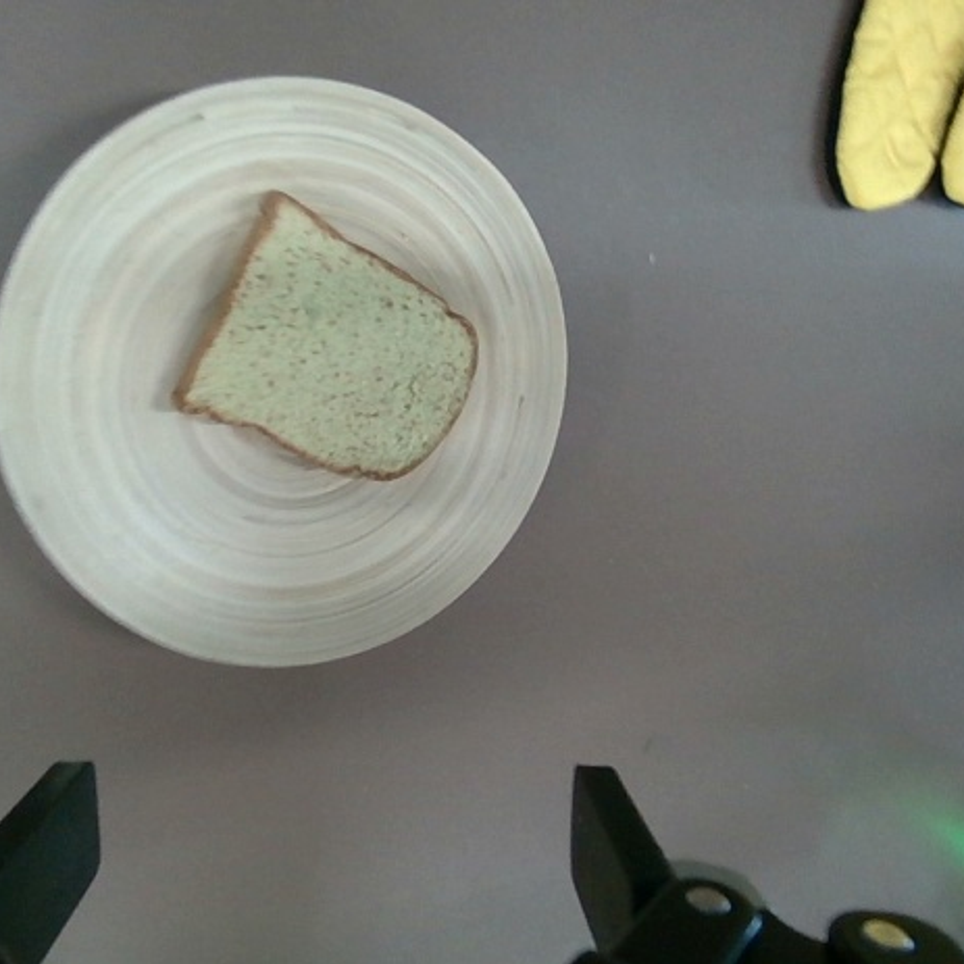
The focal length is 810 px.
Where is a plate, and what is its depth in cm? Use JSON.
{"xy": [238, 552], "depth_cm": 44.5}
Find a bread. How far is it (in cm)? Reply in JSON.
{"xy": [330, 352], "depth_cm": 41.4}
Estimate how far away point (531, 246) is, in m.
0.43
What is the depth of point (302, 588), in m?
0.46
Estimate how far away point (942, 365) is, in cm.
64.0
